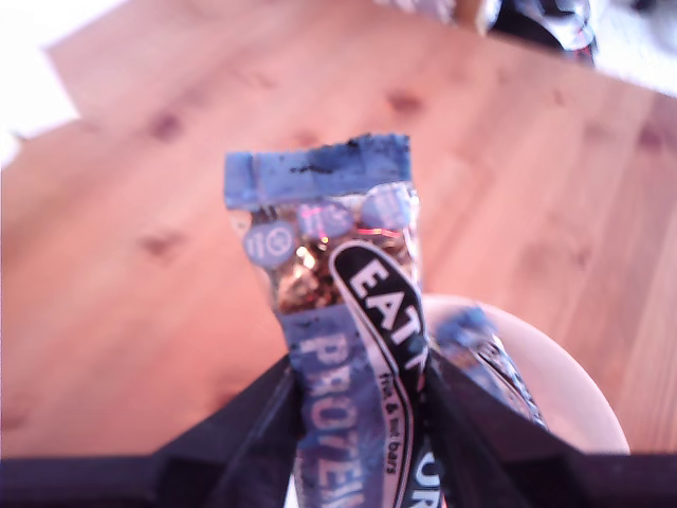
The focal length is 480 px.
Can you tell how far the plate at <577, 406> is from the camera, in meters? About 0.253 meters
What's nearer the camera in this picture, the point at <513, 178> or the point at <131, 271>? The point at <131, 271>
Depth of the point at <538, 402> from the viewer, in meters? About 0.266 meters
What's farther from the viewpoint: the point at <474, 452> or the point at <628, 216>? The point at <628, 216>
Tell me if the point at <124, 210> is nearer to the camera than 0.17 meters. No
